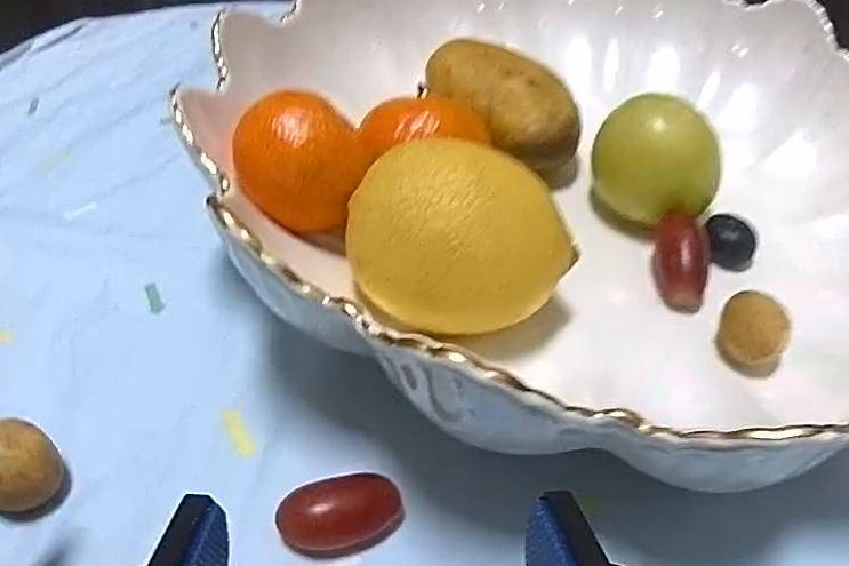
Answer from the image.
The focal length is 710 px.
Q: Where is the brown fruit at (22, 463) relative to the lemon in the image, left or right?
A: Left.
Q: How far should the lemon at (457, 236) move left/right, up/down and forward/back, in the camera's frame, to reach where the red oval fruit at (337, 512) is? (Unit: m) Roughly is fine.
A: Left: 0.03 metres / down: 0.07 metres / back: 0.01 metres.
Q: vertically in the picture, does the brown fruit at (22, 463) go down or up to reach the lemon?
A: Up.
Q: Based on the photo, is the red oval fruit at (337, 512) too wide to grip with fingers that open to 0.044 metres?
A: Nope.
